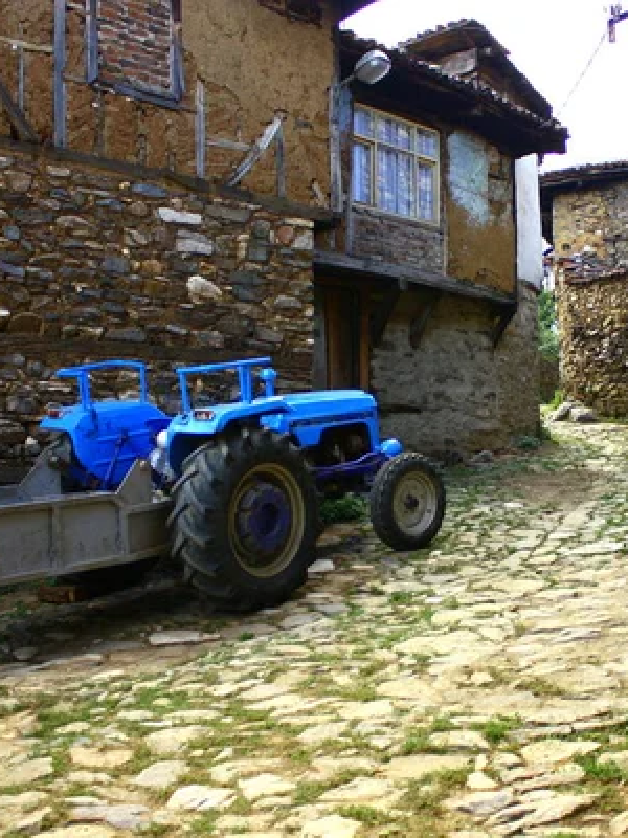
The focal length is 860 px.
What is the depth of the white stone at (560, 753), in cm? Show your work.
Opposite edges: (520, 755), (600, 745)
True size ≈ 22.9 cm
Size in the image = √((600 - 520)² + (755 - 745)²) = 81 px
Distance from the camera = focal length · true size / size in the image = 860 · 22.9 / 81 = 243.1 cm
